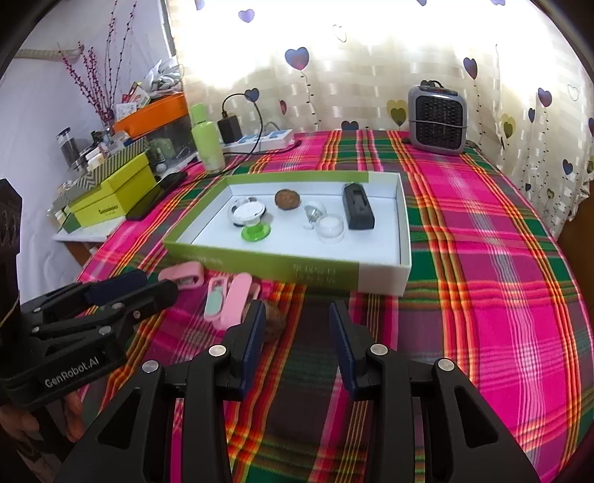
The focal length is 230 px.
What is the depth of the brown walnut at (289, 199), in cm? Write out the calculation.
Physical size ~ 3.1 cm
Opposite edges: (274, 199), (300, 199)
Apparent size = 300 - 274 = 26 px
Depth = focal length * physical size / apparent size = 230 * 3.1 / 26 = 27.4 cm
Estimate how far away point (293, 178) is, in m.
0.28
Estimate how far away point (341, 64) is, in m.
0.41
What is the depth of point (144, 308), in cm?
11.0
